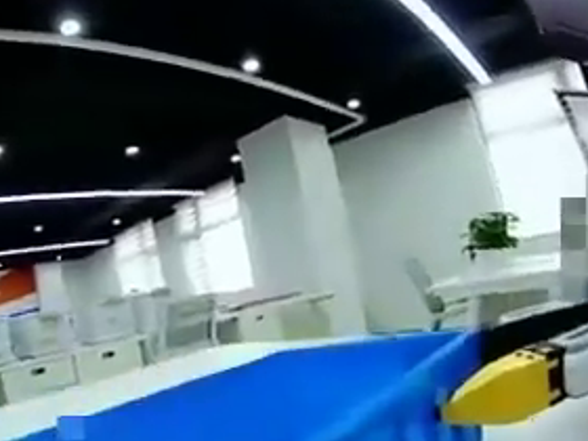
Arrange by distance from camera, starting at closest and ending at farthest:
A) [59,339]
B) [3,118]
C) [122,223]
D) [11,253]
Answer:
[59,339] < [3,118] < [11,253] < [122,223]

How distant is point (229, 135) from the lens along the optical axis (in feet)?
16.370

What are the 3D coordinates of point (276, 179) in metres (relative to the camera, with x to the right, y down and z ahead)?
(-0.180, -0.434, 4.690)

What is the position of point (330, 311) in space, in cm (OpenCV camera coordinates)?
(36.7, 87.7, 426.0)

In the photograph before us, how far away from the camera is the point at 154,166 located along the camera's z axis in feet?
17.118

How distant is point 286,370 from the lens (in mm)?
314

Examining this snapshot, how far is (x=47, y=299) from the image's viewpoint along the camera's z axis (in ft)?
18.016

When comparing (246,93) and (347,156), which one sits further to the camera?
(347,156)

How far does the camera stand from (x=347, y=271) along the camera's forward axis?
4.573m

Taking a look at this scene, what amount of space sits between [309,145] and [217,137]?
1051 millimetres

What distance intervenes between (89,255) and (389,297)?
4258mm

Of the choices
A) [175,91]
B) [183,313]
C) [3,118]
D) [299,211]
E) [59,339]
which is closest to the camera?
[59,339]

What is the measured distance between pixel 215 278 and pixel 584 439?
5.791 metres

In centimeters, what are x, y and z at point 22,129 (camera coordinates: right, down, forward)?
(-240.2, -97.0, 346.9)

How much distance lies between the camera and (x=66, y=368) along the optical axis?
75.85 inches

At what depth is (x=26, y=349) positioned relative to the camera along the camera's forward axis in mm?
1858

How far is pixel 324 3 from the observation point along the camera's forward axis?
3111 millimetres

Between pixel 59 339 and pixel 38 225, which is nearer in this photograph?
pixel 59 339

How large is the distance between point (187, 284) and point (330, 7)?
4.279 m

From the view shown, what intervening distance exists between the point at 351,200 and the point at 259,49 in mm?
2389

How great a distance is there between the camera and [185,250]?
6135 millimetres

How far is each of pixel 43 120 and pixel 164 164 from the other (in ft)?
6.217

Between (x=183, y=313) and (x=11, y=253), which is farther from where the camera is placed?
(x=11, y=253)
